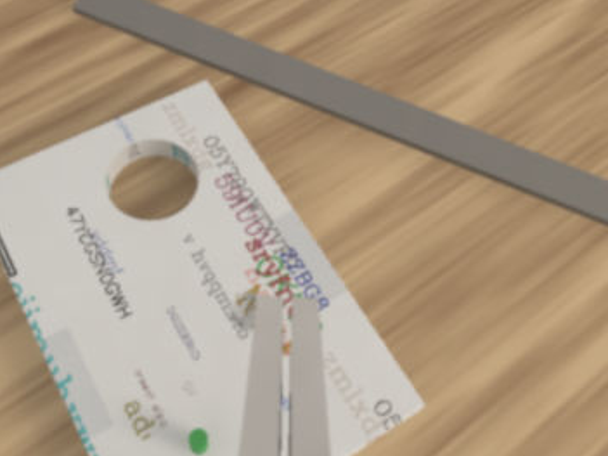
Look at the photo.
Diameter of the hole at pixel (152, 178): 29 millimeters
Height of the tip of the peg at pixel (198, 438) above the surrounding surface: 10 millimeters
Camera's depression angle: 64 degrees
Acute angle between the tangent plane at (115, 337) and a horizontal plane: 0 degrees
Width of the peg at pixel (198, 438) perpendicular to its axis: 5 millimeters
